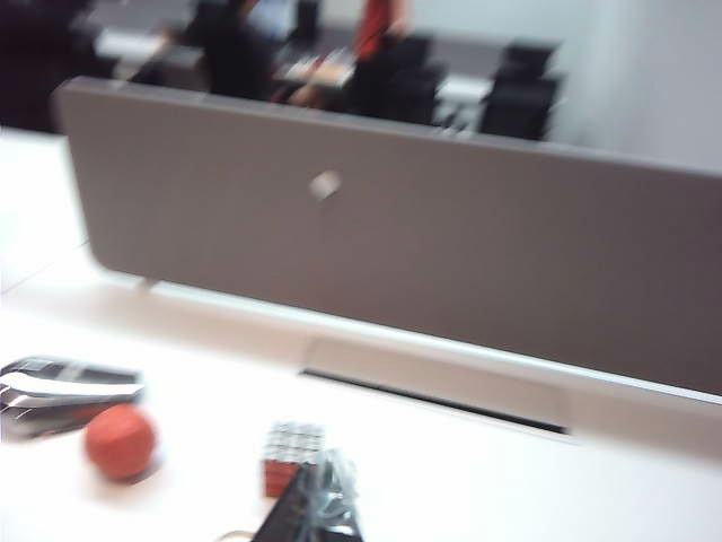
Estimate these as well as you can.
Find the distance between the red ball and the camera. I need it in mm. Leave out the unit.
526

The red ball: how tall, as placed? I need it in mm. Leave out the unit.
70

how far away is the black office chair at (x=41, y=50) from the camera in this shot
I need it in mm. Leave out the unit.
1729

